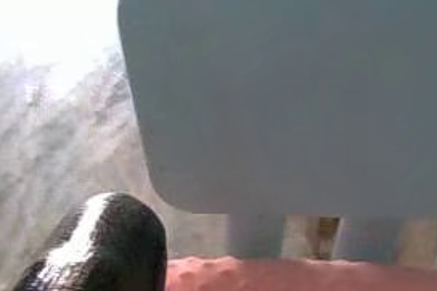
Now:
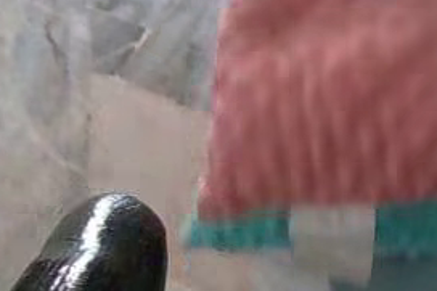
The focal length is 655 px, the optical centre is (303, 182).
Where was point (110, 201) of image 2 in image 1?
on the gripper
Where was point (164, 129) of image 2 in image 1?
out of view
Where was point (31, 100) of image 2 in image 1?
out of view
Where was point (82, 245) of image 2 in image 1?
on the gripper
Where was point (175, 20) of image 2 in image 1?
hidden
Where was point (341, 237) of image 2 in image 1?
out of view
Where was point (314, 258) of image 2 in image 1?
out of view
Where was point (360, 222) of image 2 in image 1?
out of view
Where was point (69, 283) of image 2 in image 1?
on the gripper
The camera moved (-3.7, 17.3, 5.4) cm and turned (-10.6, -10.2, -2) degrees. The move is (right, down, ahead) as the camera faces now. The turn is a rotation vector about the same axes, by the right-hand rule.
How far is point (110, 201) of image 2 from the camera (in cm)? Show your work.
Same point in image 1: it moves with the camera, so can't triangulate
Depth ≈ 9.5 cm
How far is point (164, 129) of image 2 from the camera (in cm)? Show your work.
Same point in image 1: out of view, so can't triangulate
Depth ≈ 84.4 cm
